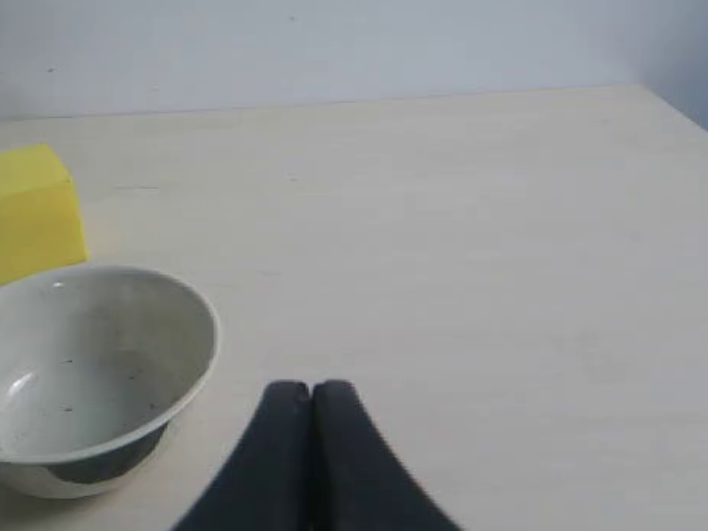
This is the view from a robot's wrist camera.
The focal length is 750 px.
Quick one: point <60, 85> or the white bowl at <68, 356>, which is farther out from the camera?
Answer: point <60, 85>
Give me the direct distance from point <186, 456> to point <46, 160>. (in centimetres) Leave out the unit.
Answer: 20.9
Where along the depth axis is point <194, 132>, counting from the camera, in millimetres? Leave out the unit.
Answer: 612
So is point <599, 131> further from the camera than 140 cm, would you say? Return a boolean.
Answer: false
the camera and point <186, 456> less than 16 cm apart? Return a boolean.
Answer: false
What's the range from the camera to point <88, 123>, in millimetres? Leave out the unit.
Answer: 621
